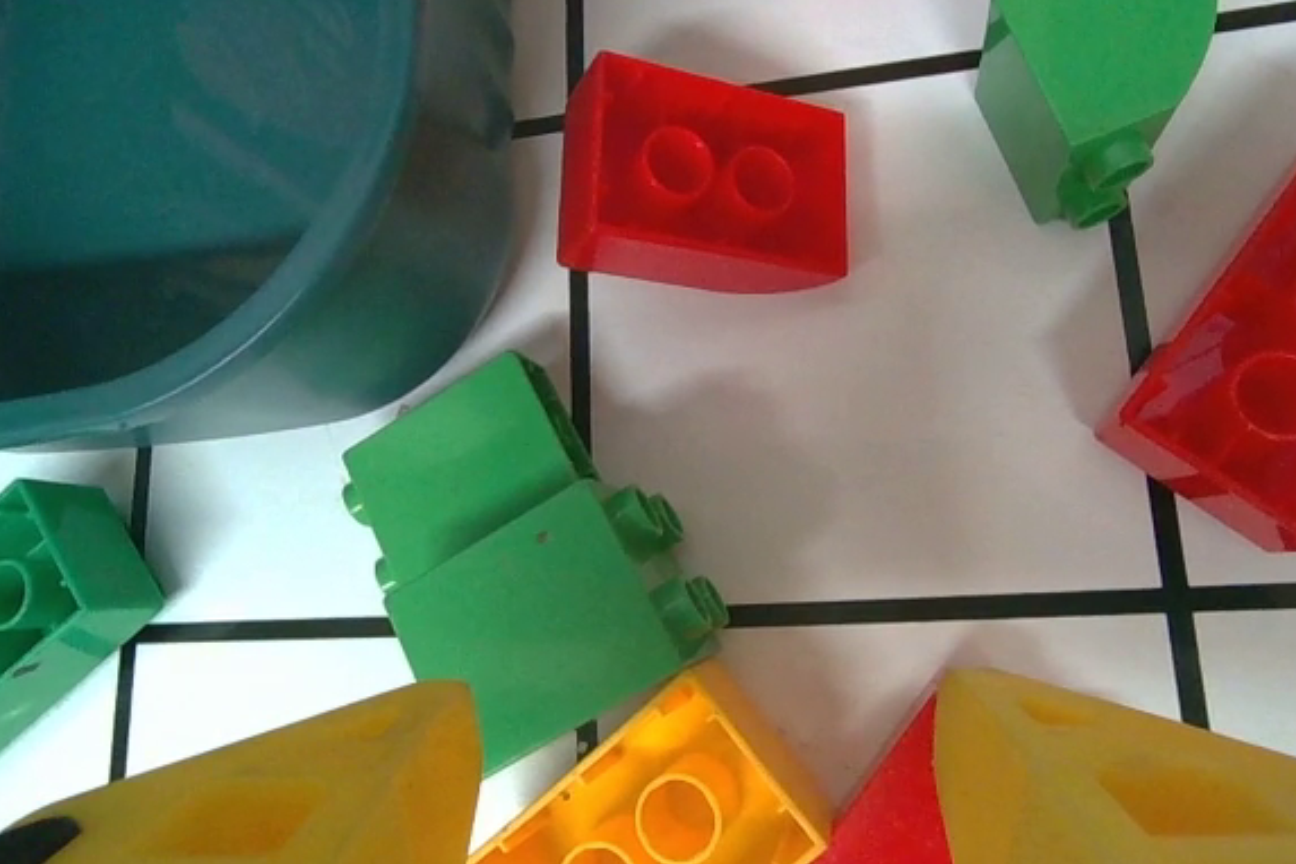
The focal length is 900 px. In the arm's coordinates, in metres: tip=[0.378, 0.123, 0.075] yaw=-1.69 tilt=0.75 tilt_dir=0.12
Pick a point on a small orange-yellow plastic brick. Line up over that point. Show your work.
Small orange-yellow plastic brick: pixel (643, 828)
Spot straight below the gripper: (782, 686)
Gap right in the picture ≈ -0.016 m
Gap up in the picture ≈ -0.017 m
Picture right, in the arm's axes = (cos(yaw), sin(yaw)) = (cos(-1.69), sin(-1.69)) = (-0.119, -0.993)
Picture up, in the arm's axes = (-sin(yaw), cos(yaw)) = (0.993, -0.119)
Move = gap right × picture right + gap up × picture up = -0.016 × (-0.119, -0.993) + (-0.017) × (0.993, -0.119) = (-0.015, 0.018) m
New position = tip + move = (0.378, 0.123) + (-0.015, 0.018) = (0.363, 0.141) m
Distance to move = √((-0.015)² + 0.018²) = 0.023 m
Lined up before the move (within 0.02 m)? 0.023 ≥ 0.02, so no
